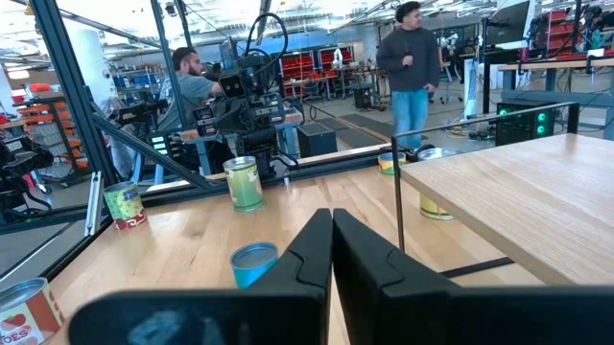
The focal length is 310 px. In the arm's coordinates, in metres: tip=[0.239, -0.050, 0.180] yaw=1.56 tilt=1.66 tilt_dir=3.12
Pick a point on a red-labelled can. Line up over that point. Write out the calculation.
Red-labelled can: at (31, 314)
Going straight down, the gripper lands: below the image
Error right in the image ≈ -0.353 m
Error up in the image ≈ 0.195 m
Image right, in the arm's axes = (cos(yaw), sin(yaw)) = (cos(1.56), sin(1.56)) = (0.011, 1.000)
Image up, in the arm's axes = (-sin(yaw), cos(yaw)) = (-1.000, 0.011)
Move = error right × image right + error up × image up = -0.353 × (0.011, 1.000) + 0.195 × (-1.000, 0.011) = (-0.199, -0.351) m
Target = tip + move = (0.239, -0.050) + (-0.199, -0.351) = (0.040, -0.401) m
Distance to move = √((-0.199)² + (-0.351)²) = 0.403 m
Lined up before the move (within 0.02 m)? 0.403 ≥ 0.02, so no
